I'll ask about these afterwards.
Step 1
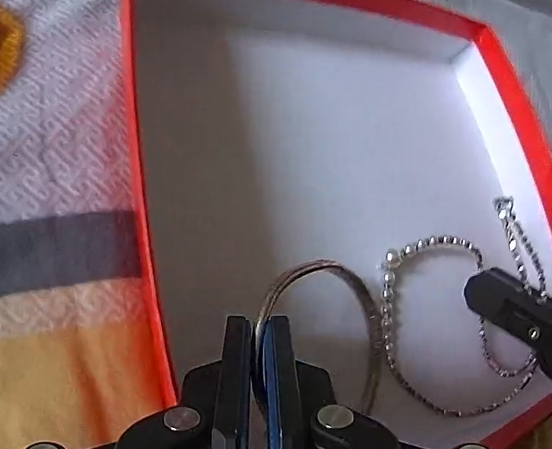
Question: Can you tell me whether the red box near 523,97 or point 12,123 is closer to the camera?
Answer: Between the red box near 523,97 and point 12,123, the lens is nearest to point 12,123.

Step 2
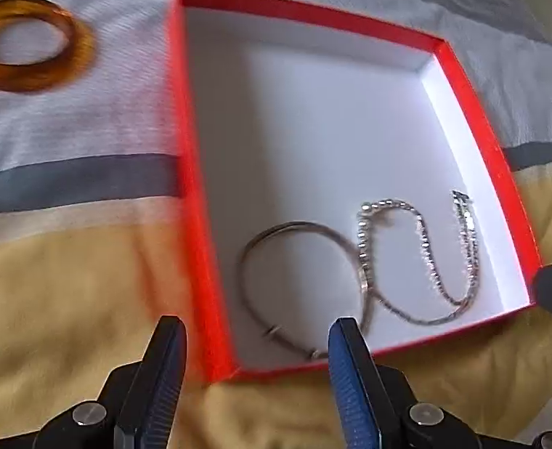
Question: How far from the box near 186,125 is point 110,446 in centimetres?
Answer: Point 110,446 and the box near 186,125 sit about 14.3 cm from each other.

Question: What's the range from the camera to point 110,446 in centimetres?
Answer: Point 110,446 sits 7.6 cm from the camera.

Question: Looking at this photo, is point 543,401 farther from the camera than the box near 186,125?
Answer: Yes

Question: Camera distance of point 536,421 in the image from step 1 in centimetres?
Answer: The distance between the lens and point 536,421 in the image from step 1 is 14.8 cm.

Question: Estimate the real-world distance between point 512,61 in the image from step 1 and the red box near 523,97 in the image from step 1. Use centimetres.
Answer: The actual distance between point 512,61 in the image from step 1 and the red box near 523,97 in the image from step 1 is close to 12.4 cm.

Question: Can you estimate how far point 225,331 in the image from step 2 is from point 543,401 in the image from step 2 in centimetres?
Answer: Point 543,401 in the image from step 2 and point 225,331 in the image from step 2 sit about 22.3 cm from each other.

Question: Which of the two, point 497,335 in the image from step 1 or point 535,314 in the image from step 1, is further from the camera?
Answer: Of point 497,335 in the image from step 1 and point 535,314 in the image from step 1, the more remote from the camera is point 497,335 in the image from step 1.

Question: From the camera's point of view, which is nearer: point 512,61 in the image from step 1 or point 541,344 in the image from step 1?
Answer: Checking point 512,61 in the image from step 1 against point 541,344 in the image from step 1, the one with less depth is point 541,344 in the image from step 1.

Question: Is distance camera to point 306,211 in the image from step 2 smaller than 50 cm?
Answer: Yes

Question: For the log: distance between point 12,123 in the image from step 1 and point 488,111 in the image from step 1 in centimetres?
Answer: The estimated distance from point 488,111 in the image from step 1 to point 12,123 in the image from step 1 is 24.6 cm.

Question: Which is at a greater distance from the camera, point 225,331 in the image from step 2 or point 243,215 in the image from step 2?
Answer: For point 225,331 in the image from step 2 versus point 243,215 in the image from step 2, the deeper object is point 243,215 in the image from step 2.

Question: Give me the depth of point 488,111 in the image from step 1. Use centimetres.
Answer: Point 488,111 in the image from step 1 is at a depth of 23.9 cm.

